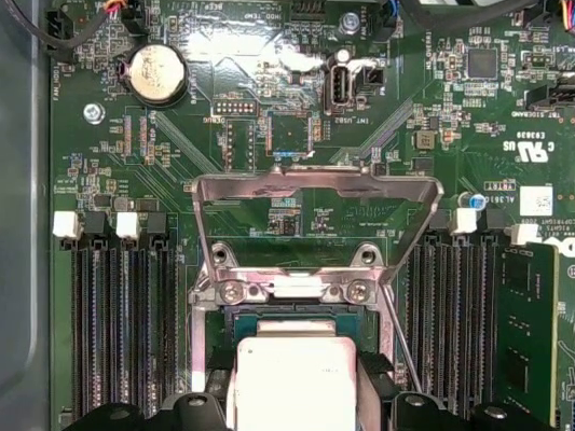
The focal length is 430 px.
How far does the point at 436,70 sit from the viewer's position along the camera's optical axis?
16.5cm

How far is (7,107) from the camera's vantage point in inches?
5.13

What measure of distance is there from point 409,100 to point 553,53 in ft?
0.20

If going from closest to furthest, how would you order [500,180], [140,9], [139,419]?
[139,419]
[140,9]
[500,180]

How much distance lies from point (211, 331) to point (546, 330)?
0.11m

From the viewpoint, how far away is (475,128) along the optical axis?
167 millimetres

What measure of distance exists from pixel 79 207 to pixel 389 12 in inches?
5.13

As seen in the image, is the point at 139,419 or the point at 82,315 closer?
the point at 139,419

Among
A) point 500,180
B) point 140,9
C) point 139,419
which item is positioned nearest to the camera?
point 139,419

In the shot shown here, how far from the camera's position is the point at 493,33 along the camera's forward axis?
16.6cm

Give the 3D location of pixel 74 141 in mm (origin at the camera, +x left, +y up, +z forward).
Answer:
(79, 27, 154)

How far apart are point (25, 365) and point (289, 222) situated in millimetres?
105

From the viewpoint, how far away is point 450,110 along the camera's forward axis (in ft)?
0.54

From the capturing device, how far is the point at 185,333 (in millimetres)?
159

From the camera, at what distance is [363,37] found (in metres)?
0.16

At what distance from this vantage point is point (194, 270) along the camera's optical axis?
0.16 meters

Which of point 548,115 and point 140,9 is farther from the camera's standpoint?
point 548,115

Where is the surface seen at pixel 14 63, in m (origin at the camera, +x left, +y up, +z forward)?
(0.088, 0.049, 0.133)

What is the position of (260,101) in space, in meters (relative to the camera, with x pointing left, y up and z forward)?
(0.010, 0.043, 0.160)

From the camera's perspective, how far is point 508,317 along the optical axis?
157mm

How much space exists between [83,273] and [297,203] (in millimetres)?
83

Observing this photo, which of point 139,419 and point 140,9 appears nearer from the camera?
point 139,419

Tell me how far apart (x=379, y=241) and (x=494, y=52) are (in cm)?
8.6
